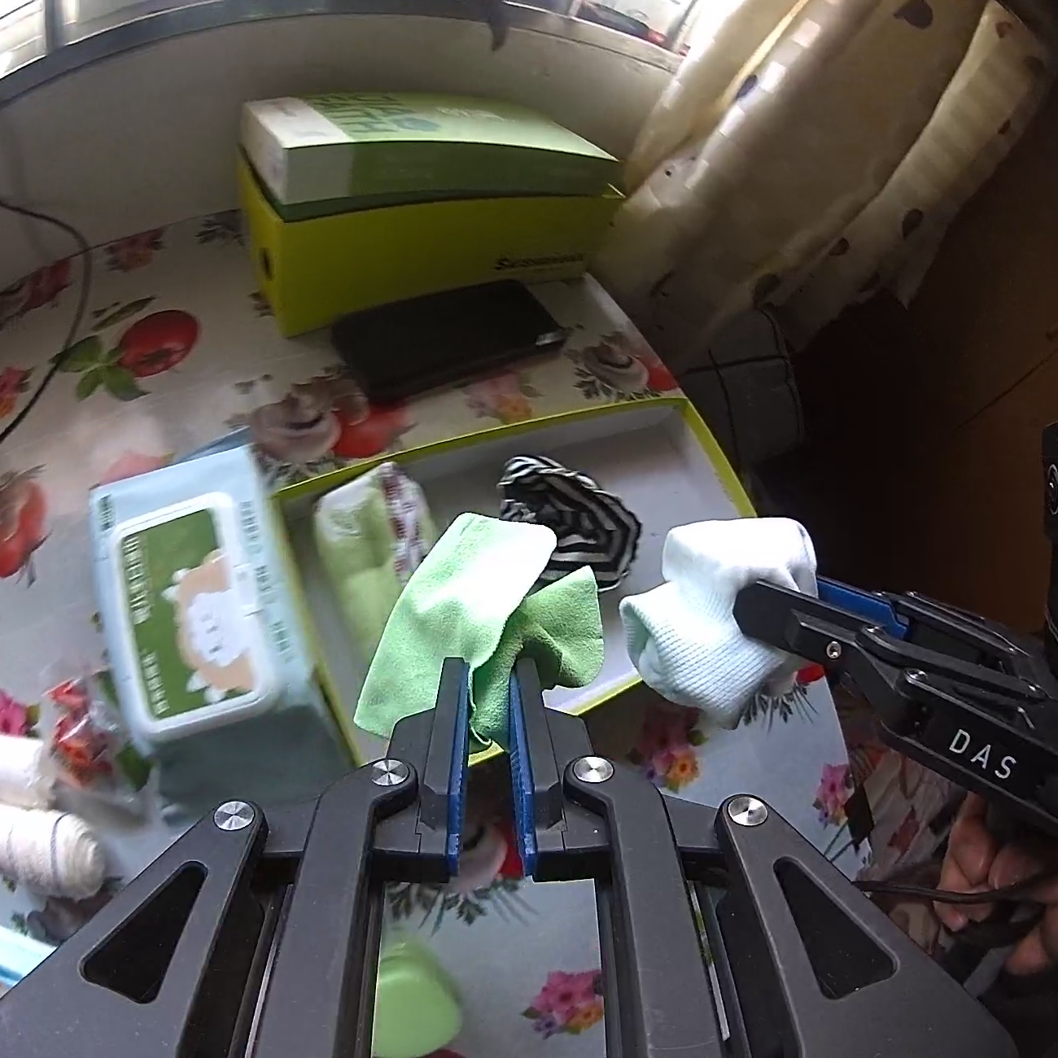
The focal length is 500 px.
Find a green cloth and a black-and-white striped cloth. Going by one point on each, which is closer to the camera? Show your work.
Green cloth: pixel (465, 604), depth ≈ 12.7 cm
Black-and-white striped cloth: pixel (592, 523), depth ≈ 26.4 cm
Depths: 12.7 < 26.4
Closer: green cloth
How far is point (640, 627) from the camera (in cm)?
17.0
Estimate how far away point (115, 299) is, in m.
0.285
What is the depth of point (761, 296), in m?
0.397
